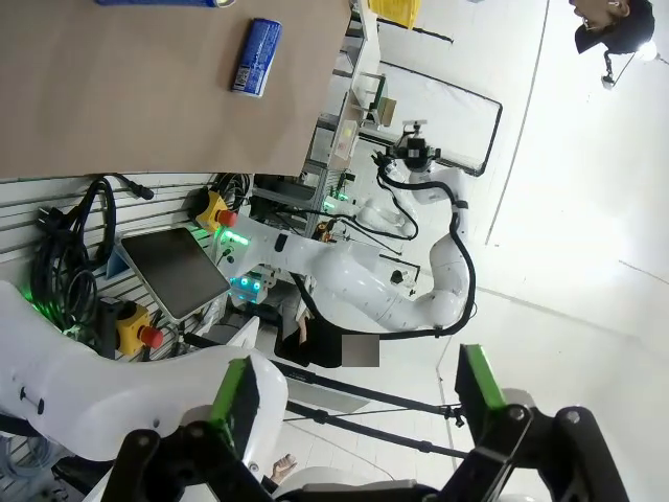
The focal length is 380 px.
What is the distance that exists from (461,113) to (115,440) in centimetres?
488.0

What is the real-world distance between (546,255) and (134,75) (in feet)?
16.768

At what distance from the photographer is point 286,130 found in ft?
3.039

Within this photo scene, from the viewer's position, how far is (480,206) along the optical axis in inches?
178.92

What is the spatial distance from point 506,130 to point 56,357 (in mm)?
4993

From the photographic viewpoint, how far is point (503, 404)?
10.0 cm

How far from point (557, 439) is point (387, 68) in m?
5.024

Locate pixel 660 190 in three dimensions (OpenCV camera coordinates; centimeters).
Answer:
(461.9, -95.5, 391.0)

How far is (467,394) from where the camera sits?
0.125m

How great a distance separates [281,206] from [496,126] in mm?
3018

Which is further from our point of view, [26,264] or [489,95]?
[489,95]

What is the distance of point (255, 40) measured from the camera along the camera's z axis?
523mm

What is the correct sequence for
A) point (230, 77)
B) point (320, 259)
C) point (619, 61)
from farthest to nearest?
point (619, 61) → point (320, 259) → point (230, 77)

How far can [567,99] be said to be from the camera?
4.044 m

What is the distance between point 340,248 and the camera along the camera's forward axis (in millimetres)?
1053

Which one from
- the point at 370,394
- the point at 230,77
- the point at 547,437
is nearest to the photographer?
the point at 547,437

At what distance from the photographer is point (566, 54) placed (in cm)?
391.2

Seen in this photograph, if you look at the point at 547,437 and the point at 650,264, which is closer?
the point at 547,437

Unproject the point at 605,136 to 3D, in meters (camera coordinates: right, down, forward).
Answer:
(3.638, -1.640, 4.014)

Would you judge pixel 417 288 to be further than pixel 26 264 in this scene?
Yes

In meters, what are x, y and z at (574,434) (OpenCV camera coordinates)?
(0.067, 0.050, 0.084)

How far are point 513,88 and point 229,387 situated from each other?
5.175 meters

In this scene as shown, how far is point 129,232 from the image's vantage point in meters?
0.630
